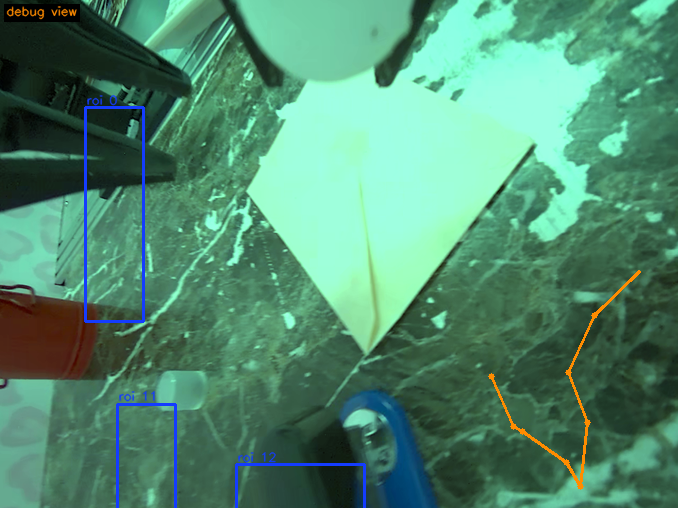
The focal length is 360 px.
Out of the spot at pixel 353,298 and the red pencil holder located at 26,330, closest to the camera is the spot at pixel 353,298.
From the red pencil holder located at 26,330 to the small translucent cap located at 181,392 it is 10.2 in.
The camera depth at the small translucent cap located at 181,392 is 9.4 in.
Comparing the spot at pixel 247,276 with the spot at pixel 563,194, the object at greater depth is the spot at pixel 247,276.
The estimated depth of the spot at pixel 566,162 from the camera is 5.5 in.
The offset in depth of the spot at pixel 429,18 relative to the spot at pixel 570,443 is 3.2 in.
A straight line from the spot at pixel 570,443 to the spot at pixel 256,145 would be 10.2 in long.
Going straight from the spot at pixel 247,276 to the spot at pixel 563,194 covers 7.5 in.
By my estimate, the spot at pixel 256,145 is 11.2 in from the camera.
